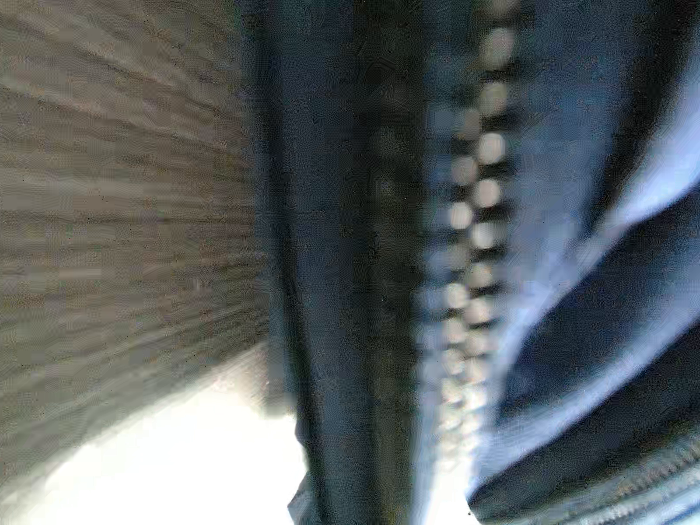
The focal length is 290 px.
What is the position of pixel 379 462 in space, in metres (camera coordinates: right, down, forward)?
(0.007, 0.044, 0.070)

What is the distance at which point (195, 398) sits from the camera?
0.084 meters

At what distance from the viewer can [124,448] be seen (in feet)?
0.230

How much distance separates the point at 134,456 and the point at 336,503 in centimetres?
5.1

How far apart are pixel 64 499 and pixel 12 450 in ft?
0.069

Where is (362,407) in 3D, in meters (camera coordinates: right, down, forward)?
(0.003, 0.031, 0.069)

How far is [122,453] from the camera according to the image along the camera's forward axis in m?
0.070

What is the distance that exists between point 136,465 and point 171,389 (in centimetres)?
2.0

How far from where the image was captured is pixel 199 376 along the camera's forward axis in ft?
0.269

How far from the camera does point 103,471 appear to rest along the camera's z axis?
68 mm

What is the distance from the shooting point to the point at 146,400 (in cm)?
7.0

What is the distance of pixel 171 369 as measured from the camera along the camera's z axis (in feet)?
0.237

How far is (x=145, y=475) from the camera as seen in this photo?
81mm

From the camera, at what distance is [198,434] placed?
9.3cm

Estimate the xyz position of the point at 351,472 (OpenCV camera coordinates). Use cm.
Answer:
(0.1, 4.3, 6.6)
